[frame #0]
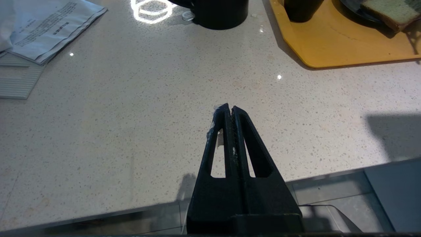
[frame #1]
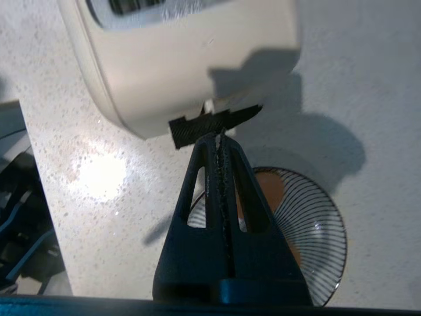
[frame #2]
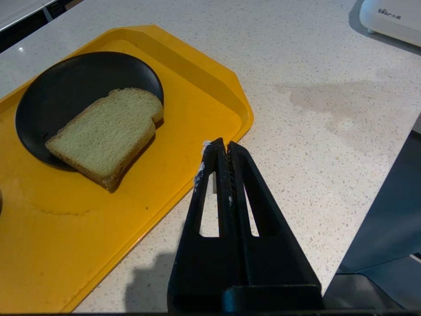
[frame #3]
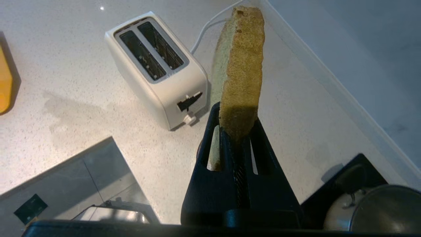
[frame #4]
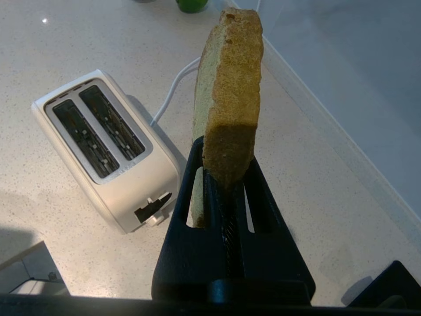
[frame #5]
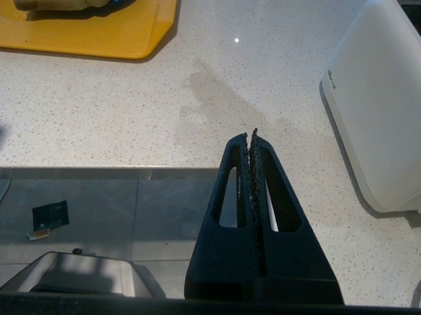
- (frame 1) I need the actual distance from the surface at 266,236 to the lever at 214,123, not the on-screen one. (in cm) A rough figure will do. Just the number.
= 10
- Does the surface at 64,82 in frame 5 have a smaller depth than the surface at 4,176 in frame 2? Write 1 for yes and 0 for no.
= 0
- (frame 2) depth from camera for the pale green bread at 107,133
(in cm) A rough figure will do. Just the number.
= 34
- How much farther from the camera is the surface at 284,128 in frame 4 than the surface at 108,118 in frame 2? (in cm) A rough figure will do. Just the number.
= 29
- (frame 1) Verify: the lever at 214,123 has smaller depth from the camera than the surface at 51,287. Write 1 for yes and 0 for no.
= 1
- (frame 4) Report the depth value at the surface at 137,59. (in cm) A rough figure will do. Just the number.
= 63
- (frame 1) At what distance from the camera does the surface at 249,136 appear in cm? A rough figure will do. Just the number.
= 32
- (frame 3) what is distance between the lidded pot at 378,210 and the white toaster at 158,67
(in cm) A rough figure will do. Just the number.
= 57
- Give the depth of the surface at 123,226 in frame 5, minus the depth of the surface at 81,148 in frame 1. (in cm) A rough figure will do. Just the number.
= 85
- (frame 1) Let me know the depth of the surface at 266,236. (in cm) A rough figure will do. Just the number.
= 8
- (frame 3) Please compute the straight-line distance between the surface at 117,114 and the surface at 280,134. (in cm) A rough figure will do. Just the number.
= 43
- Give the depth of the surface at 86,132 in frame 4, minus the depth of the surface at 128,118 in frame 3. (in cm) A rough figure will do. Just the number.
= -15
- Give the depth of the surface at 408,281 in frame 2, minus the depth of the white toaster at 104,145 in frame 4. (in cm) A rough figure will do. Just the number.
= 43
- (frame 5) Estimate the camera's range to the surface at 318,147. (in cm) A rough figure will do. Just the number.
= 39
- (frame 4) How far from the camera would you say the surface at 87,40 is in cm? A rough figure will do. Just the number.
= 62
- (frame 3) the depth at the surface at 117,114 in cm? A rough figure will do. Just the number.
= 54
